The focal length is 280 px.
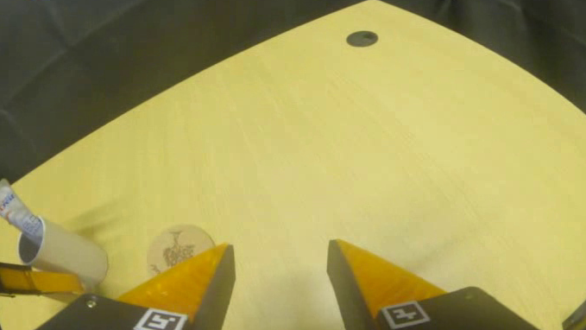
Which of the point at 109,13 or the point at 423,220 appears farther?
the point at 109,13

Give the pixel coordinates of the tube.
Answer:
(11,209)

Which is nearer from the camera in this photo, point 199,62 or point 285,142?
point 285,142

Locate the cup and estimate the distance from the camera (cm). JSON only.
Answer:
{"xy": [64, 252], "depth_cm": 22.2}

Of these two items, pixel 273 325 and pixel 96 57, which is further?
pixel 96 57

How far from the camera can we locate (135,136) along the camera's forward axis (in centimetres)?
45.8

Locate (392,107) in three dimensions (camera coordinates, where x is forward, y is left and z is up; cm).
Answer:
(32.8, -12.7, 7.8)

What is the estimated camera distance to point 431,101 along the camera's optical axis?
0.314m

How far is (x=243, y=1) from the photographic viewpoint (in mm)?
466

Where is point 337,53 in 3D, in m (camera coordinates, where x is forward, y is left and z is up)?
(0.434, -0.080, 0.211)

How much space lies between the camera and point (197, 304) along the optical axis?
93mm

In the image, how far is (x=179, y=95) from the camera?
0.504 meters

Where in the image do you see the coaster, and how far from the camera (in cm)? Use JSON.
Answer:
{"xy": [180, 246], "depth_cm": 28.8}

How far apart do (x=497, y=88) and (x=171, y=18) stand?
585 millimetres

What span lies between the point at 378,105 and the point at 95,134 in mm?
591

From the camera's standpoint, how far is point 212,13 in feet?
1.519

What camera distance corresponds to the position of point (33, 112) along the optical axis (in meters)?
0.447

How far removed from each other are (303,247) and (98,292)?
28.0cm

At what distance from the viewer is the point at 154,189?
0.357 meters

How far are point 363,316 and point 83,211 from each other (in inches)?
18.37
